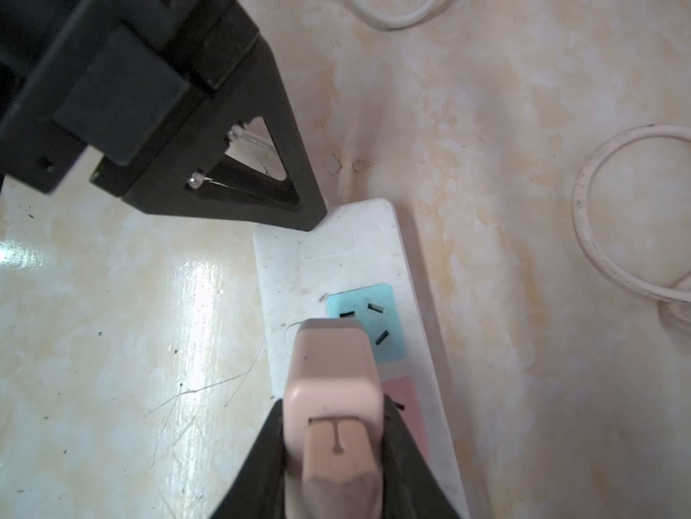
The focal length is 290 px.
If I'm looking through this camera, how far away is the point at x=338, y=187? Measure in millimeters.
189 mm.
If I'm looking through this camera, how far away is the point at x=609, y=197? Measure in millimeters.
192 mm.
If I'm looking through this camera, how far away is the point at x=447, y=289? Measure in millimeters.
179 mm.
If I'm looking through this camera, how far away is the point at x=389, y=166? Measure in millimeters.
193 mm.
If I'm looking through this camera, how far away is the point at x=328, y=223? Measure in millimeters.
153 mm.
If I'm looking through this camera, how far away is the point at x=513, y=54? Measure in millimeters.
212 mm.
